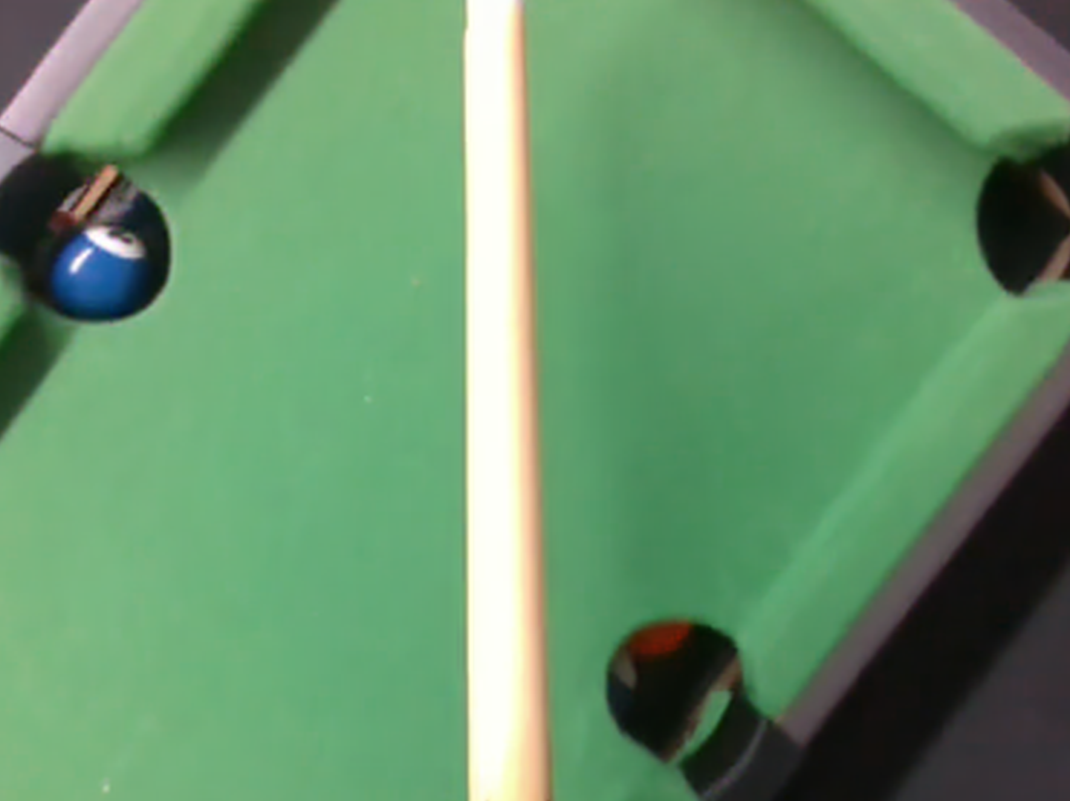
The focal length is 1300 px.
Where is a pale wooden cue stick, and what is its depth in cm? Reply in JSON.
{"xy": [510, 735], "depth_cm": 17.6}
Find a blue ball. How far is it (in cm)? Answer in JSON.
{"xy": [99, 270], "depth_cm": 30.8}
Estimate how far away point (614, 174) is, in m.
0.314
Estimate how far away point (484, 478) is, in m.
0.189
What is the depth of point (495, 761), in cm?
17.5
